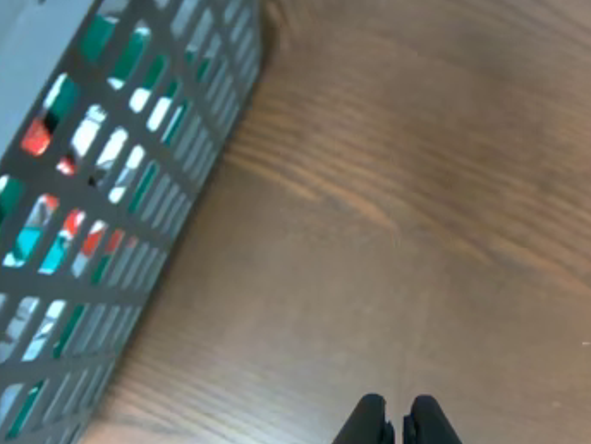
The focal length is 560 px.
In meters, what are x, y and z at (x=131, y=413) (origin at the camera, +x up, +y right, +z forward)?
(-0.131, -0.109, 0.403)

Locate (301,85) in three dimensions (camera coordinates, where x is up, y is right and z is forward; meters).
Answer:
(0.107, 0.006, 0.443)

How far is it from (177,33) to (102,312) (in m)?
0.14

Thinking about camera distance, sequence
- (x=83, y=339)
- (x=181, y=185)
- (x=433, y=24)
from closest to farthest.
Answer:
1. (x=83, y=339)
2. (x=181, y=185)
3. (x=433, y=24)

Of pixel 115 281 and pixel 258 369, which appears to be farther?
pixel 258 369

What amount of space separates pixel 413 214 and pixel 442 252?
0.117 ft

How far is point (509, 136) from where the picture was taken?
41.6cm

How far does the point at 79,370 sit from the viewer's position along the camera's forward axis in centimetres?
31.0

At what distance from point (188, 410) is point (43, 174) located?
0.25m

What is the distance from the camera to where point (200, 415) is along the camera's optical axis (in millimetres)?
398

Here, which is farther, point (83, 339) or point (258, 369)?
point (258, 369)

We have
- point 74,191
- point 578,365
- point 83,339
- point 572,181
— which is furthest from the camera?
point 572,181

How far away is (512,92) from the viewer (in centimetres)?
42.4

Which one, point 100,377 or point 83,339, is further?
point 100,377

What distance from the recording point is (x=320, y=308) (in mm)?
404

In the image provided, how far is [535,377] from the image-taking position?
0.38 metres

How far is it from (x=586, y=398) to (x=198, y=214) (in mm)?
312

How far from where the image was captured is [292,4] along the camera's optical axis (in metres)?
0.46

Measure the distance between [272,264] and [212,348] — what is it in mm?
72

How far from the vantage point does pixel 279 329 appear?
40.4 centimetres

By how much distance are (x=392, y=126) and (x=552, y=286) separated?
0.562 feet

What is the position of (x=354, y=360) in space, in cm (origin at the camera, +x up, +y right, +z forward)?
(-9.8, 4.3, 39.3)

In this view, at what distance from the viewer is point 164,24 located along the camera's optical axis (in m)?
0.23
